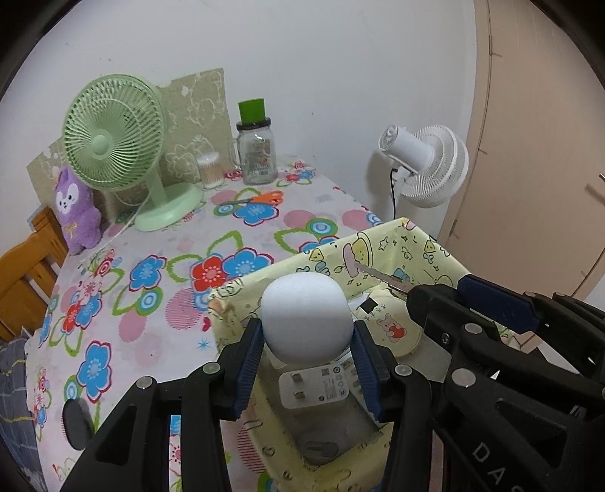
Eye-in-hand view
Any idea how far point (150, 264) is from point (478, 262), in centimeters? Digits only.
136.0

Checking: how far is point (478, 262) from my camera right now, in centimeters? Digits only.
99.2

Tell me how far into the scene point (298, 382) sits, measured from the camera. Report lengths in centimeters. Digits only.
14.3

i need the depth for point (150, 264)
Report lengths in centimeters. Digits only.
31.9

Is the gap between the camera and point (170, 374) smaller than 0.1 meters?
No.

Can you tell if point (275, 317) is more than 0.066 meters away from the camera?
Yes.

